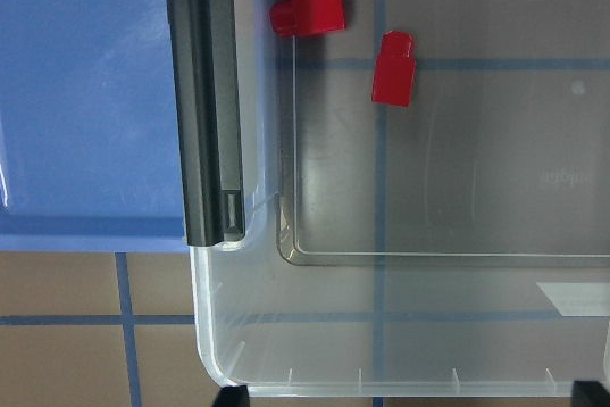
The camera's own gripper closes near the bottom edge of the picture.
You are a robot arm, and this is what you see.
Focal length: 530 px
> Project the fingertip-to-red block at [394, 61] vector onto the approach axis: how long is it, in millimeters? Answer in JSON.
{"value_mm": 274}
